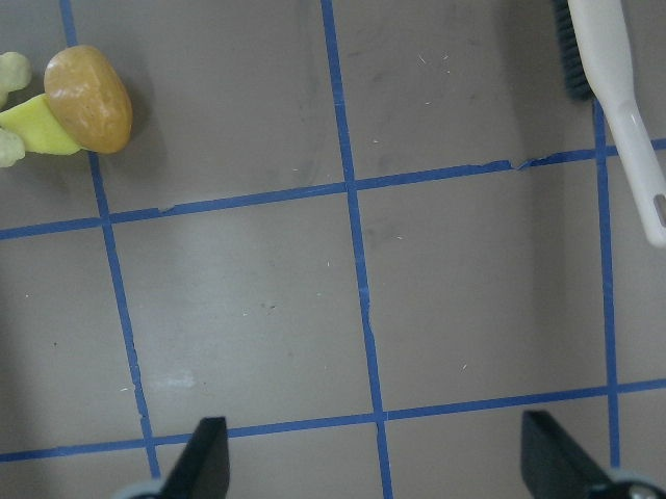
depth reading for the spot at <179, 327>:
492 millimetres.
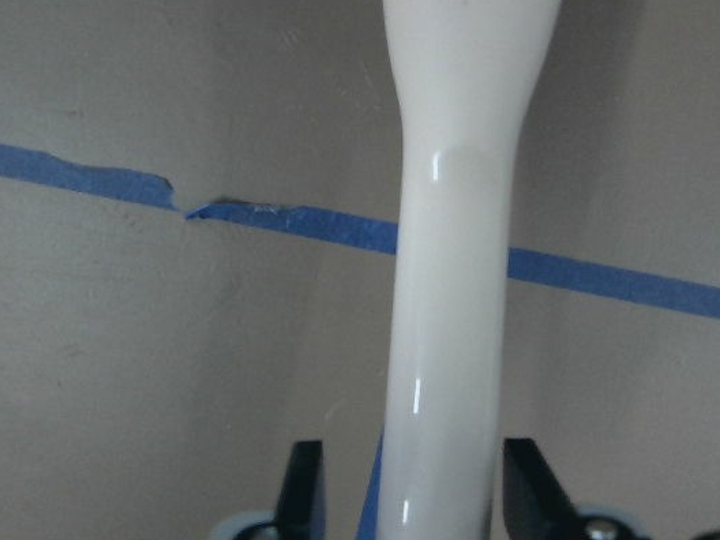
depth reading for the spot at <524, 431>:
212 millimetres.
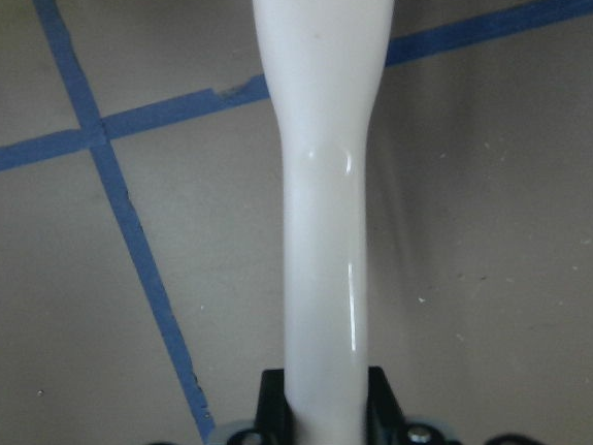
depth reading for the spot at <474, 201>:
214 millimetres.
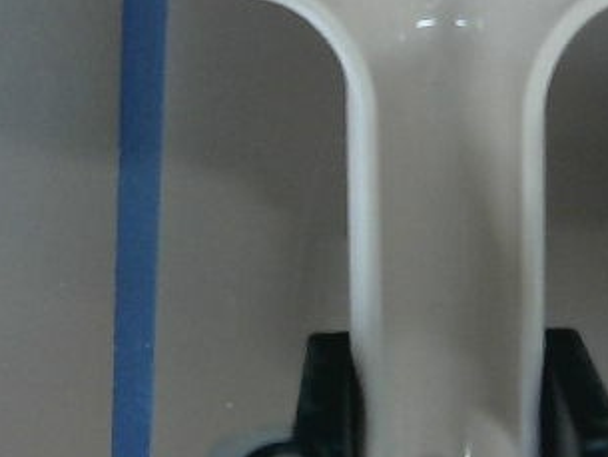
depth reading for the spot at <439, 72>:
162 millimetres.
